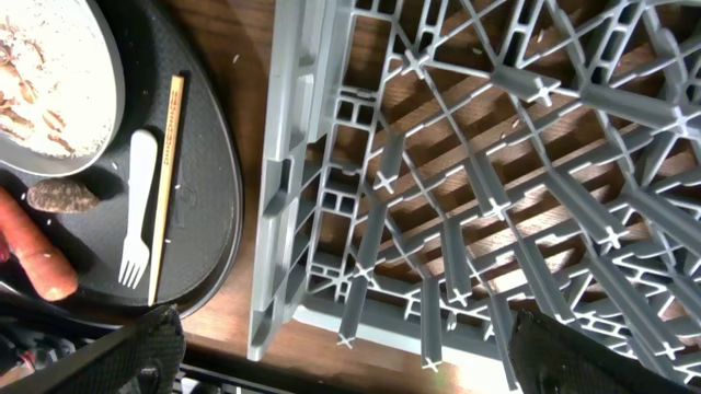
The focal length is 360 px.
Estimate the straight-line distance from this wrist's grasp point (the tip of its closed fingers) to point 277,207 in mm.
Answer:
103

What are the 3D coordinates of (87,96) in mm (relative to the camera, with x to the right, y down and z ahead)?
(-207, -79, 279)

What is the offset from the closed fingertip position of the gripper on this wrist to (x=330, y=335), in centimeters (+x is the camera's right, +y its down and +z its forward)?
(-1.6, 10.0, 24.9)

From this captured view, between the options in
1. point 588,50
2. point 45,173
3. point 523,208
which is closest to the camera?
point 588,50

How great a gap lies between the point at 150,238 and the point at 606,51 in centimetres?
37.6

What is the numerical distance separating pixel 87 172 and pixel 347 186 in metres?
0.240

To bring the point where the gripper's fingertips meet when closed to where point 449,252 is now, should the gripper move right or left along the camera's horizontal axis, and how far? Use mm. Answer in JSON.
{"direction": "right", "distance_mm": 65}

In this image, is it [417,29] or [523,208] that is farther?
[523,208]

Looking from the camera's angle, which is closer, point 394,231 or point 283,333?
point 394,231

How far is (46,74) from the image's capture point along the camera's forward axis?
270 mm

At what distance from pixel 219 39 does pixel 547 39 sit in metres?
0.214

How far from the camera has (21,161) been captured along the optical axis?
1.009 feet

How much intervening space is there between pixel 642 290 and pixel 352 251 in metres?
0.212

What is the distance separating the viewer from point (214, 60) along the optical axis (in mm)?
257

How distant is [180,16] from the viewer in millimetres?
249

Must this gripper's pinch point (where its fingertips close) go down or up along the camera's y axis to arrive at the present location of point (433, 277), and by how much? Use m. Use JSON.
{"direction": "down", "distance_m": 0.030}

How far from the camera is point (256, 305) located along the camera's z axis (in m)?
0.209

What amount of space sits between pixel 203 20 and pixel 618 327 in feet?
1.236

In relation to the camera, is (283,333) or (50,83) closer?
(50,83)

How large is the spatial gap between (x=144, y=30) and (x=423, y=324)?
0.289m

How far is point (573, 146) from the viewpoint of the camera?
0.236 meters

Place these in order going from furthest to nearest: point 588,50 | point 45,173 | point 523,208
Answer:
1. point 45,173
2. point 523,208
3. point 588,50

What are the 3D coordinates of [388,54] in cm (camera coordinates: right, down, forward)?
(2.5, -8.8, 22.0)

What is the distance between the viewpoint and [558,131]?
0.235m

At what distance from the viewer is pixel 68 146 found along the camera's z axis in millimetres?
301

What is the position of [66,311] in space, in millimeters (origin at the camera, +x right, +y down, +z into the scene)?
(-308, 126, 386)

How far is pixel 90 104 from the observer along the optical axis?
0.282 metres
